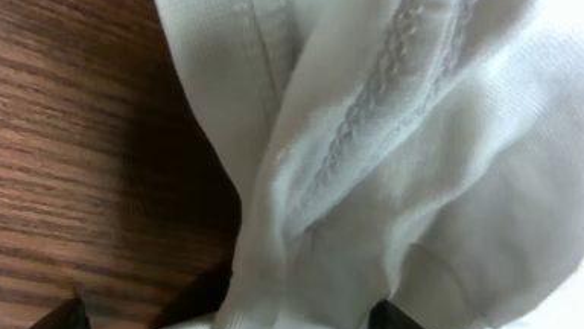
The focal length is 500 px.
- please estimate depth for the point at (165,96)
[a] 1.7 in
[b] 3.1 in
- b
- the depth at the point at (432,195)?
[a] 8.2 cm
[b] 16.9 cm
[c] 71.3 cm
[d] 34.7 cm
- a
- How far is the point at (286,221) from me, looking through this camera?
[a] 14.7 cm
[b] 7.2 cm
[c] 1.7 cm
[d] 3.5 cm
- b
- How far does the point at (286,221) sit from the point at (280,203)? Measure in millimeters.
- 5 mm.
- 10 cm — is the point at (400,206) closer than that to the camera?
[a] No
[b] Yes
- b
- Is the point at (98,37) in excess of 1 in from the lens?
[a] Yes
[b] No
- a
